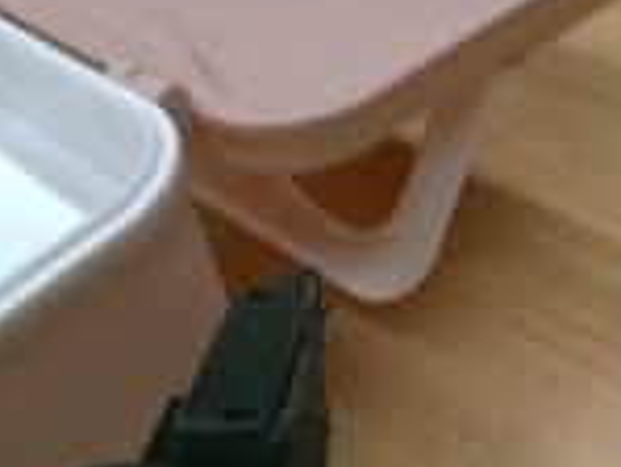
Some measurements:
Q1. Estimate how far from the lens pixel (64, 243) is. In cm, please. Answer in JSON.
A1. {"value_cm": 15.9}

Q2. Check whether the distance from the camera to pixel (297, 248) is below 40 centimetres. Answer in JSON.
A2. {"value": true}

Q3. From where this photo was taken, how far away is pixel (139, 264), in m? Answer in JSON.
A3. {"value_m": 0.171}

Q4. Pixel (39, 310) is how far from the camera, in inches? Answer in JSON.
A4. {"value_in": 6.2}

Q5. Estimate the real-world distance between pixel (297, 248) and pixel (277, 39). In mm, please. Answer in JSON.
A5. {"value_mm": 63}

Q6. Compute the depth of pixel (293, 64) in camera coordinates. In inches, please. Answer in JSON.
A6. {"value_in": 10.4}

